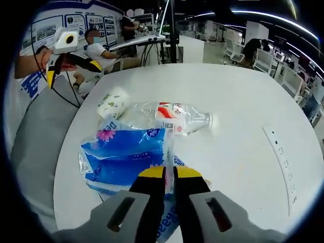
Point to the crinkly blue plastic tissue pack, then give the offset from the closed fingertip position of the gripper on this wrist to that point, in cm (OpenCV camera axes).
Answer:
[124, 157], offset (-6.5, -0.6, -0.7)

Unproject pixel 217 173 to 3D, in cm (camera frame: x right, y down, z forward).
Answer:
(8.6, 9.7, 15.2)

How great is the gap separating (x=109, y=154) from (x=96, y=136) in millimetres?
69

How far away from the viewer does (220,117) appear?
24.1 centimetres

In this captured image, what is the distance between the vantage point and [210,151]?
0.182 meters

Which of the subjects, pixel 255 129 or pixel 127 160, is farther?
pixel 255 129

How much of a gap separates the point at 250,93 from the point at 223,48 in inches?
199.99

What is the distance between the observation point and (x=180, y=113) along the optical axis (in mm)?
178

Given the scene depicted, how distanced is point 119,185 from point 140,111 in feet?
0.432

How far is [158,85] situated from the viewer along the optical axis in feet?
1.146

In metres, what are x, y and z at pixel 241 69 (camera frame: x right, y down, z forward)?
(0.473, -0.310, 0.509)

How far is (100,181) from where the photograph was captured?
0.360 feet

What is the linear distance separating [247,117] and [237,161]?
141 mm

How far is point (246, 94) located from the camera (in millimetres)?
310

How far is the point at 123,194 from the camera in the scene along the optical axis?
52 millimetres

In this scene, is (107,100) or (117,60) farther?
(117,60)

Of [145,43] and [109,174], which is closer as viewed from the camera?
[109,174]

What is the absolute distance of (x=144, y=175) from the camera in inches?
3.49

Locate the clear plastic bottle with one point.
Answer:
(174,117)
